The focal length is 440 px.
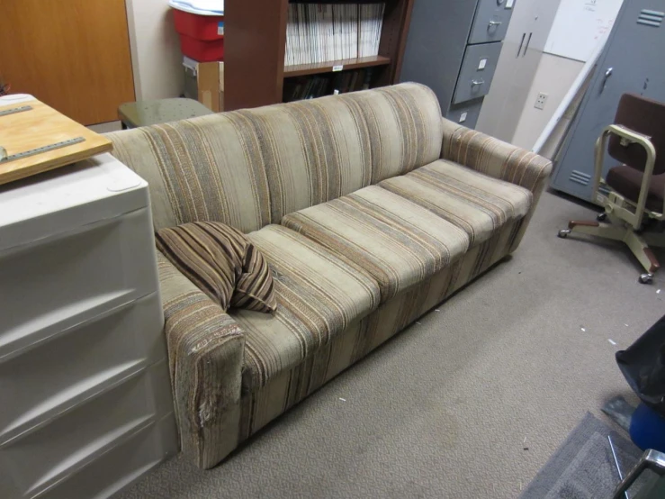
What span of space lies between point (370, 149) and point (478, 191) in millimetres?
578

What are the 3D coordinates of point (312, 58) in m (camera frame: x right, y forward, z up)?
(-0.10, 2.20, 0.95)

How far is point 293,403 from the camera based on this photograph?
4.82 feet

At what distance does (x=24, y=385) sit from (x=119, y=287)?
0.25 m

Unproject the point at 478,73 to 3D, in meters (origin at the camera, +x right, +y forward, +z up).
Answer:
(0.85, 2.59, 1.03)

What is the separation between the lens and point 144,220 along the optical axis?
35.0 inches

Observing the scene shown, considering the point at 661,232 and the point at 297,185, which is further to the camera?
the point at 661,232

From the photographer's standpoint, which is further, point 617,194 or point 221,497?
point 617,194

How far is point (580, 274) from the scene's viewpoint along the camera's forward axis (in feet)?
8.07

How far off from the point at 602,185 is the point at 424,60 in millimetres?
1461

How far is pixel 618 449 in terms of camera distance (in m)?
1.52

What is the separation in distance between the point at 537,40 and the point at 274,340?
9.88 feet

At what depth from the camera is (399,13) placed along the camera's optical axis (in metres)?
2.43

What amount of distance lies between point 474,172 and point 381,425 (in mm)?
1472

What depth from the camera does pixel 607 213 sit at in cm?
261

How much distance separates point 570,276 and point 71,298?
2394mm

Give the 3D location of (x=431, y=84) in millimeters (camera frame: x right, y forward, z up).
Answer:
(570, 2555, 951)

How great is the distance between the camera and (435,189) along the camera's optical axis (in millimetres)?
2148

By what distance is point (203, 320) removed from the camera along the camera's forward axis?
40.3 inches

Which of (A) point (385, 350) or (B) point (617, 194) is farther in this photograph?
(B) point (617, 194)

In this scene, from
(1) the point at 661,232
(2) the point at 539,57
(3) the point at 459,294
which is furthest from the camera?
(2) the point at 539,57

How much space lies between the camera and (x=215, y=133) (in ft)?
5.03

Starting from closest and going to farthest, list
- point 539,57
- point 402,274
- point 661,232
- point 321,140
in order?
point 402,274 → point 321,140 → point 661,232 → point 539,57
